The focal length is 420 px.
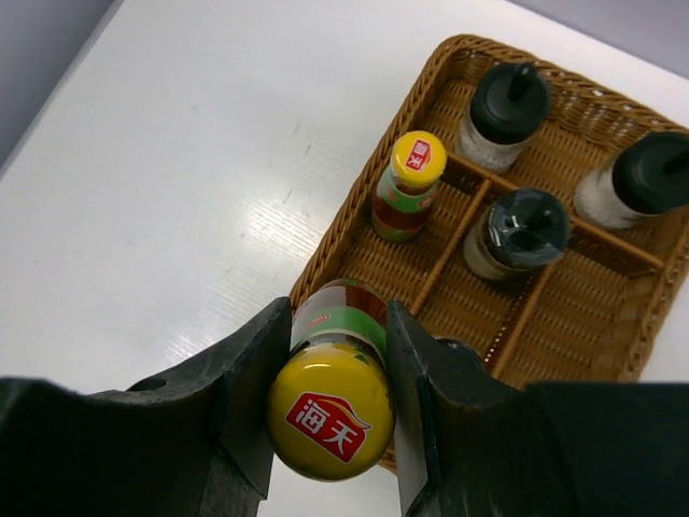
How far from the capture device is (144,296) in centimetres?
44.7

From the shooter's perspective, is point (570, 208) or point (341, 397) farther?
point (570, 208)

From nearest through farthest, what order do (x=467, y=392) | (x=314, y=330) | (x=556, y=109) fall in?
(x=467, y=392), (x=314, y=330), (x=556, y=109)

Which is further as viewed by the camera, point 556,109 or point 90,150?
point 90,150

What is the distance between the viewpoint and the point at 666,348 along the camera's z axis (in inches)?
16.17

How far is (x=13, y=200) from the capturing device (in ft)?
1.55

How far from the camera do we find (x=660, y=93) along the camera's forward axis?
0.45m

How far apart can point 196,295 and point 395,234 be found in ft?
0.73

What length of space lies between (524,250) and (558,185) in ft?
0.53

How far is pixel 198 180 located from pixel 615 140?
1.439 feet

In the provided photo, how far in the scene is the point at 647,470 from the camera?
0.097 ft

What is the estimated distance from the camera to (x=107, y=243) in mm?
458

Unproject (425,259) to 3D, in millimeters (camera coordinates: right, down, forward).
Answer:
(74, 3, 432)

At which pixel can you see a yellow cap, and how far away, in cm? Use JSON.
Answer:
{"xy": [328, 404], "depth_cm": 10.4}

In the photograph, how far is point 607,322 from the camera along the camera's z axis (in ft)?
1.34

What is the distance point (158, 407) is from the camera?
0.05 meters

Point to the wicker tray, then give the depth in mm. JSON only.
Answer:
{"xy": [355, 232], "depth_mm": 431}

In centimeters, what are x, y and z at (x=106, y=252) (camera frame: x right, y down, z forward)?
(-26.9, -0.4, 45.7)

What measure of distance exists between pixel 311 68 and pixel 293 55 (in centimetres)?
2.7
